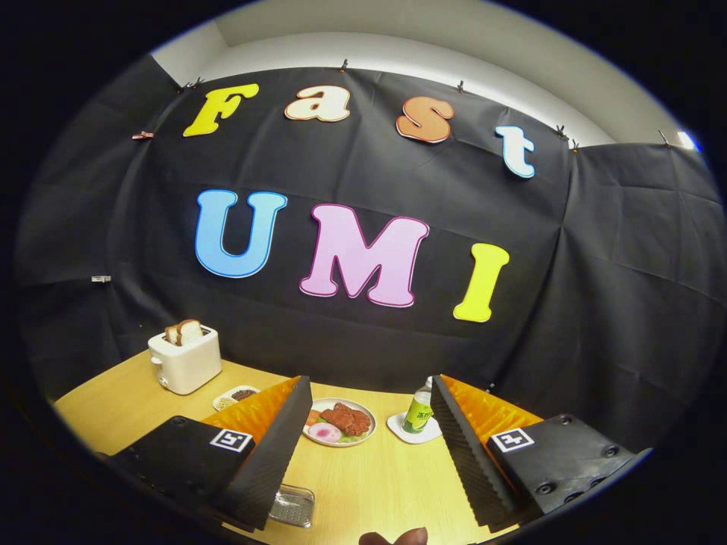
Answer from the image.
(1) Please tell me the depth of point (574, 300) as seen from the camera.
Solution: ~64.2 centimetres
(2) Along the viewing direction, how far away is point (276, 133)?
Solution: ~66.2 centimetres
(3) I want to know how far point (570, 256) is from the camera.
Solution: ~68.8 centimetres
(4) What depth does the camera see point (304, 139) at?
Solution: ~66.9 centimetres
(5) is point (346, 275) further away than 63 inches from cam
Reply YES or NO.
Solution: NO
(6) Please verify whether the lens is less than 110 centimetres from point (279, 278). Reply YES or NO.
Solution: YES
